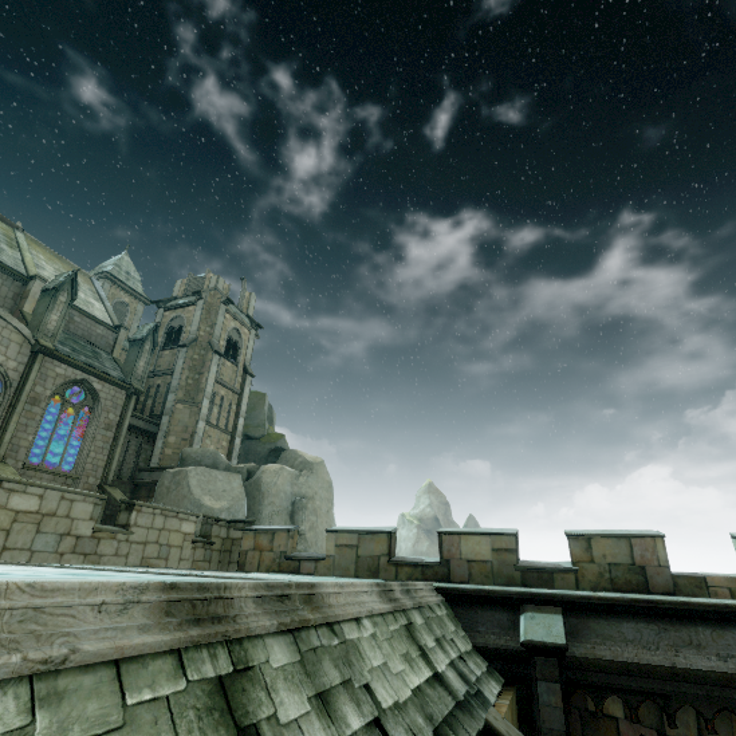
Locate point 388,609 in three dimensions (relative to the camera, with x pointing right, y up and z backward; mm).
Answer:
(275, -3329, -5804)

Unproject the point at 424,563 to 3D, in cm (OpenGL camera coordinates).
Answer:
(168, -587, -1264)

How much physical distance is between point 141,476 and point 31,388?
873 centimetres

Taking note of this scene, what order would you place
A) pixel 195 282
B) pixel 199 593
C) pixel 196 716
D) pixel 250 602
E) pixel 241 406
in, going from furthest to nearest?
1. pixel 195 282
2. pixel 241 406
3. pixel 250 602
4. pixel 199 593
5. pixel 196 716

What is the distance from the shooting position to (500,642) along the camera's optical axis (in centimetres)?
808

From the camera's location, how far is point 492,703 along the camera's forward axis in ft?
21.1

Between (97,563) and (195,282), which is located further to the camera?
(195,282)

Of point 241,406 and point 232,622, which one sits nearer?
point 232,622

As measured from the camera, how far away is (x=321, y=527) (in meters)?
31.8

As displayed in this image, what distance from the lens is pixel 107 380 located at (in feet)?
87.4

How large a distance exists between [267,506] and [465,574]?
19.2 m

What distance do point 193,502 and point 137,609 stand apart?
24.5 m

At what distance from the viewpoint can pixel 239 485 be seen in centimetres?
2746

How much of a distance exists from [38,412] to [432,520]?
64289mm

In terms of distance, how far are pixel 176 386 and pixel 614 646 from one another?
2946cm

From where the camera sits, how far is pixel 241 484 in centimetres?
2768

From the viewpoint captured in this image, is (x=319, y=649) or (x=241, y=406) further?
(x=241, y=406)

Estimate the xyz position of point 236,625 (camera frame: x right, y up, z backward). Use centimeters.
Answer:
(-96, -189, -309)

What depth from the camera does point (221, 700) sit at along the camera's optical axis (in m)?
2.58

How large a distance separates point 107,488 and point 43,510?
665 inches

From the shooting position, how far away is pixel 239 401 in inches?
1374

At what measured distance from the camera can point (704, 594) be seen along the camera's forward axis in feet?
33.1

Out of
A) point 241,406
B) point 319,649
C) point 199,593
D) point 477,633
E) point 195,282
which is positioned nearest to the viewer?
point 199,593
